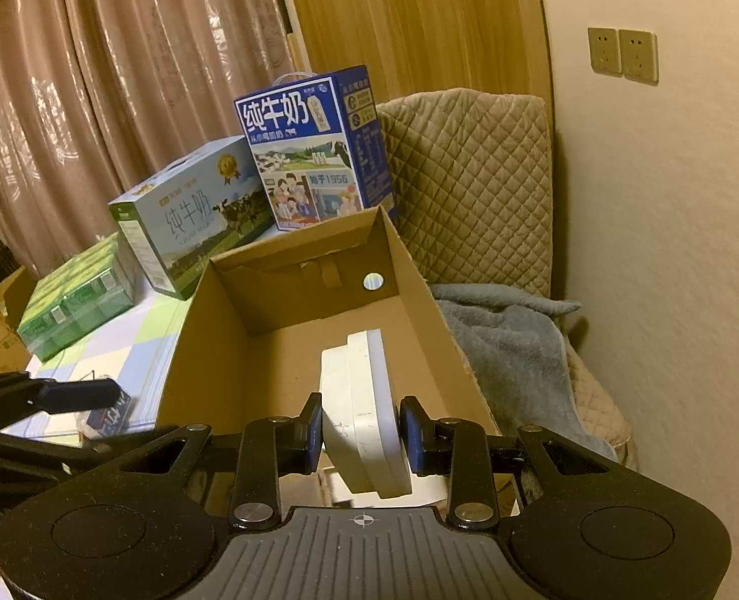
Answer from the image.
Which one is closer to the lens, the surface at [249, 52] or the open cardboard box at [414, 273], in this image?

The open cardboard box at [414, 273].

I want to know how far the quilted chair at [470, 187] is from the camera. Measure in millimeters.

708 mm from the camera.

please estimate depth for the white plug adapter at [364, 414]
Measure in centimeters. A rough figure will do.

It's about 12 cm away.

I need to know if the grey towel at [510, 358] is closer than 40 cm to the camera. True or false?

false

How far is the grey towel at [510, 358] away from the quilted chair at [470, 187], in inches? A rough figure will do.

The distance is about 13 in.

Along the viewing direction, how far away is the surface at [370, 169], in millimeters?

The surface at [370, 169] sits about 581 mm away.

